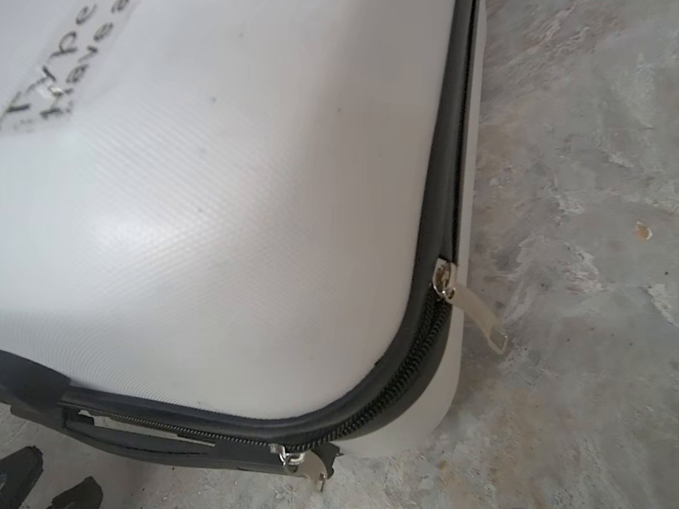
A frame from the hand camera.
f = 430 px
What is the distance between the camera and point (25, 339) (inches)? Number only.
Answer: 4.9
depth of point (85, 362)
Answer in inches. Number only.
Answer: 5.1
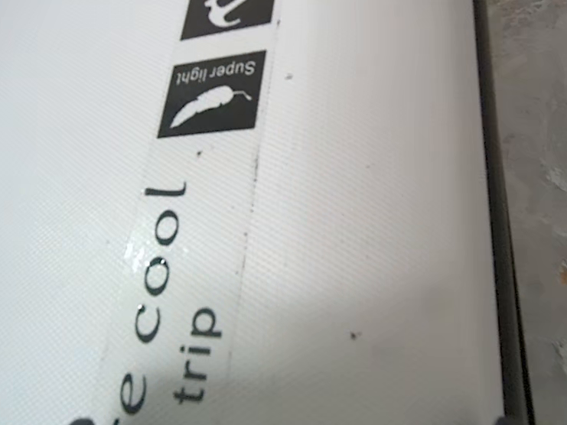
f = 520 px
What is the distance between the camera and point (104, 91) (inches)? Number only.
Answer: 5.4
depth of point (118, 13)
Answer in inches. Number only.
Answer: 5.5
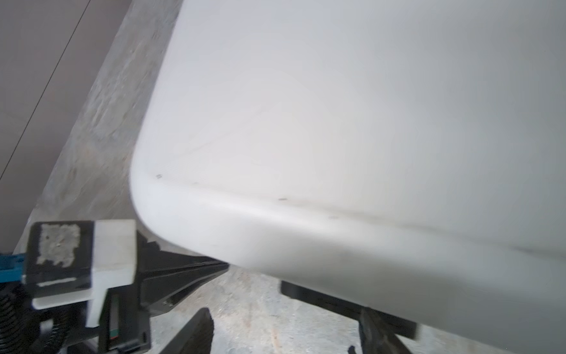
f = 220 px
What is the distance between the camera and point (56, 72) (inches)? Number only.
Answer: 20.9
depth of point (469, 156)
Answer in inches. Number only.
Answer: 3.1
